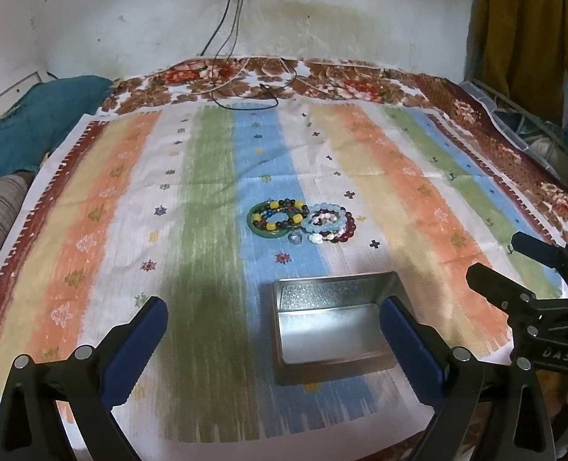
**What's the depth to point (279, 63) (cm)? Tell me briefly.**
The depth of point (279, 63) is 87.3 cm.

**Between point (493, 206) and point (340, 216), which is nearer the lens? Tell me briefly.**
The nearer to the camera, of point (340, 216) and point (493, 206), is point (340, 216).

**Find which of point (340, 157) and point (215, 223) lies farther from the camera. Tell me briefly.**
Of point (340, 157) and point (215, 223), the one farther from the camera is point (340, 157).

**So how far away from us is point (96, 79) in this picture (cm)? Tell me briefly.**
From the lens, point (96, 79) is about 67.7 cm away.

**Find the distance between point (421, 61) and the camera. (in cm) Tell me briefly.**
The distance from the camera to point (421, 61) is 95.7 cm.

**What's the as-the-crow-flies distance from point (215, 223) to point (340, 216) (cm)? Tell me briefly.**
Point (215, 223) and point (340, 216) sit about 19.8 cm from each other.

